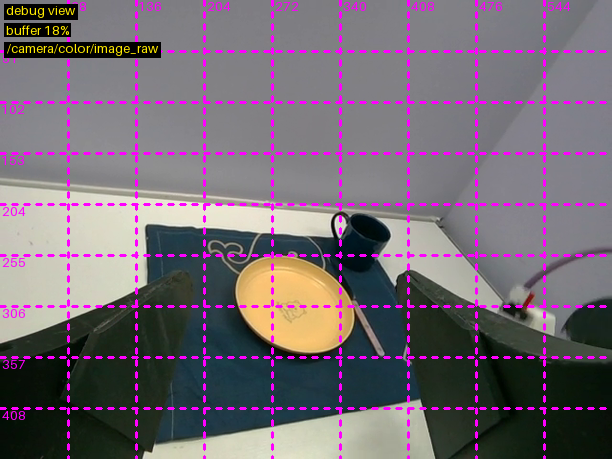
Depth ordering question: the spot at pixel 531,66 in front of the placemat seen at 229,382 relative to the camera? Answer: no
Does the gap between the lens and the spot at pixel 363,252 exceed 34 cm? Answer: yes
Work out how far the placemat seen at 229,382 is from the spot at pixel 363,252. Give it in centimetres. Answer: about 36.3 cm
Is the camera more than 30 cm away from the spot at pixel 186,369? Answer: yes
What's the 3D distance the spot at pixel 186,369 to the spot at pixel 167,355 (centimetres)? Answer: about 38.2 cm
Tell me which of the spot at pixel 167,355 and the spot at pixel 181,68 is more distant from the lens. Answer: the spot at pixel 181,68
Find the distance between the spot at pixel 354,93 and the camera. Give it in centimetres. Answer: about 74.6 cm
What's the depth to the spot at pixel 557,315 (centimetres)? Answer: about 81.7 cm
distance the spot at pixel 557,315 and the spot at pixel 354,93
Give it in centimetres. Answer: about 65.3 cm
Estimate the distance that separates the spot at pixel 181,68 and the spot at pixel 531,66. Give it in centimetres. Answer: about 75.4 cm
